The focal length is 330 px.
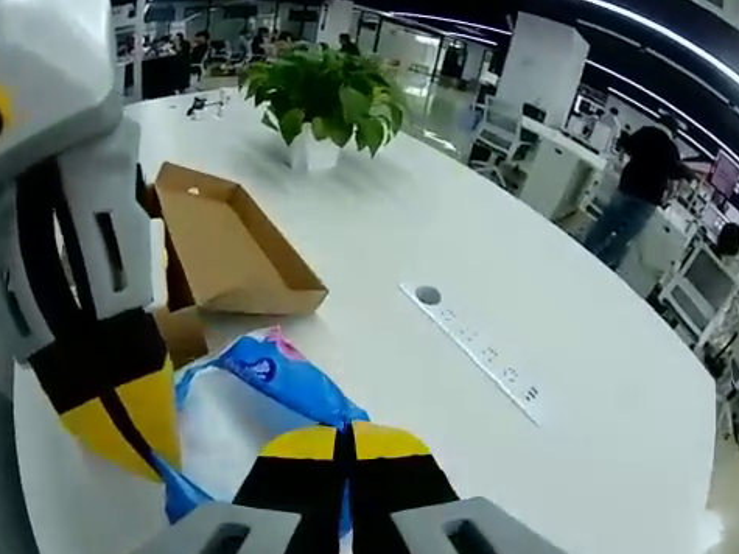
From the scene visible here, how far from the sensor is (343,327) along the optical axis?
40.8 centimetres

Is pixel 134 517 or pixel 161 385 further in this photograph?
pixel 134 517

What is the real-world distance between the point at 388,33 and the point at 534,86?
3.159 metres

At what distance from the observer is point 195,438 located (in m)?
0.112

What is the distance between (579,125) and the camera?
4009mm

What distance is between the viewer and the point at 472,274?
21.68 inches

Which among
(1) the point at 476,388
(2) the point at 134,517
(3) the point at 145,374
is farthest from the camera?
(1) the point at 476,388

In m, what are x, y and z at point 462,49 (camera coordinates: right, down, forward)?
(1.828, -4.239, 4.874)

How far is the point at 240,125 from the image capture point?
0.957 meters

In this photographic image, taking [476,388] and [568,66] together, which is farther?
[568,66]

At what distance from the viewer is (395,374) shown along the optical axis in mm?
370

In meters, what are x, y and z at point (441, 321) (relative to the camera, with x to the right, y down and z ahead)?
(0.101, 0.062, 0.450)

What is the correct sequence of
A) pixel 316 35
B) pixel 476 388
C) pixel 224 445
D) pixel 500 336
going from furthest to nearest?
pixel 316 35 → pixel 500 336 → pixel 476 388 → pixel 224 445

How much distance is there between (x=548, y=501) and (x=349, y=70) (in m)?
0.780

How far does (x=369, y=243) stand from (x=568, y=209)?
3.081 m

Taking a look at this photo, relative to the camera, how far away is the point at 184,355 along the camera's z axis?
0.294 m

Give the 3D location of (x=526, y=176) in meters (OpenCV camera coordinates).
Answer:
(1.562, -0.983, 2.869)

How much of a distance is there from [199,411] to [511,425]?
1.148 feet

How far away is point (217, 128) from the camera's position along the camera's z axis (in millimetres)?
913

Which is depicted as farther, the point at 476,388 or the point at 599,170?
the point at 599,170

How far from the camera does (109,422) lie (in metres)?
0.077

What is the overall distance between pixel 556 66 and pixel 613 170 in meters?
3.059

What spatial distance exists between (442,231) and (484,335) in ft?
0.864
